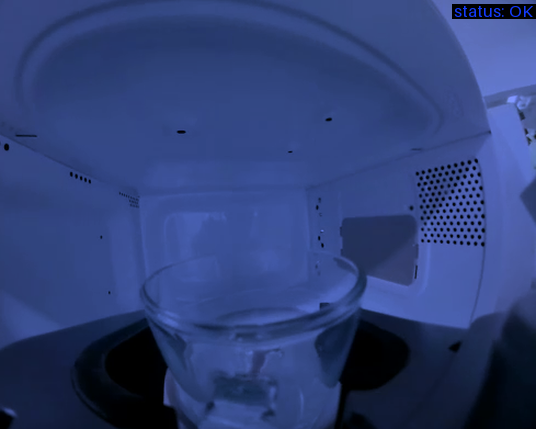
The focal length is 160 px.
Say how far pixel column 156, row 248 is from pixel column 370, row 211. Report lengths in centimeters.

about 31.2cm

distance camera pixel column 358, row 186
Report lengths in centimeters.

about 20.5cm

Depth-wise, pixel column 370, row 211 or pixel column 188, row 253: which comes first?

pixel column 370, row 211

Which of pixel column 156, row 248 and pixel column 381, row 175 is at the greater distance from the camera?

pixel column 156, row 248

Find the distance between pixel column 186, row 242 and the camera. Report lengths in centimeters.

about 24.7cm

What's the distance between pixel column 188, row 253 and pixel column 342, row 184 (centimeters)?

about 26.1cm

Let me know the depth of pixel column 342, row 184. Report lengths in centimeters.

about 23.2cm

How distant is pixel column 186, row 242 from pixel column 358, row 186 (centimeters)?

about 26.6cm

